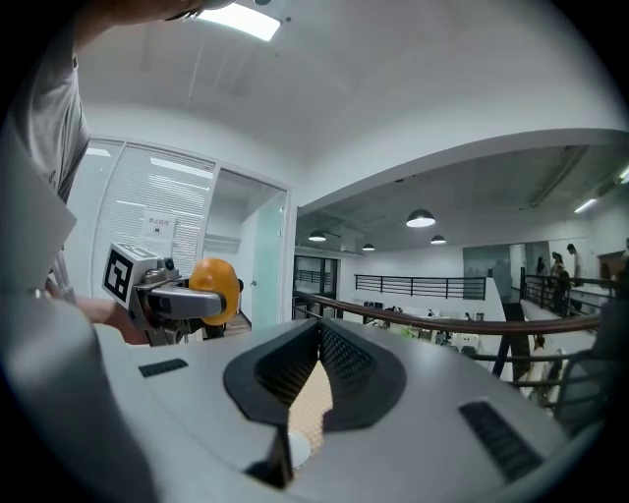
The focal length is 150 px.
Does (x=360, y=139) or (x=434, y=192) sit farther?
(x=434, y=192)

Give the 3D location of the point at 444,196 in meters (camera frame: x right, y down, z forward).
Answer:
(3.725, -1.510, 3.467)

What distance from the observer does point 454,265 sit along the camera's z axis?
15.020 ft

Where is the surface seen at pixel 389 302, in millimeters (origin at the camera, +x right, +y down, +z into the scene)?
(3430, 2606, 6513)

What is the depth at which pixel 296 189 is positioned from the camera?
6.631 ft

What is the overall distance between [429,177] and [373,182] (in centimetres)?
287.4

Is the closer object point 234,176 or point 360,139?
point 360,139

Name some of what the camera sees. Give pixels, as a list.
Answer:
- held food (216, 288)

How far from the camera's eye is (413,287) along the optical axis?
229.81 inches

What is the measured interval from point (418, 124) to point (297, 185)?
1.63 m

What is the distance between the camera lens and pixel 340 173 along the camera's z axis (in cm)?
154.2

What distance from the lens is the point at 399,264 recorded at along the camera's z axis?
20.571 ft

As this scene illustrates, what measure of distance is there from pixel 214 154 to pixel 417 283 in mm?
7536

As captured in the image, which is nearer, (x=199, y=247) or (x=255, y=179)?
(x=199, y=247)

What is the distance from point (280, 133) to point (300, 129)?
44.6cm

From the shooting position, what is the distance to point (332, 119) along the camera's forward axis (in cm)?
177.7

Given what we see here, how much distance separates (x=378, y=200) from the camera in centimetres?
428.8

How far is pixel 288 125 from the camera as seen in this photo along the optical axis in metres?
1.98
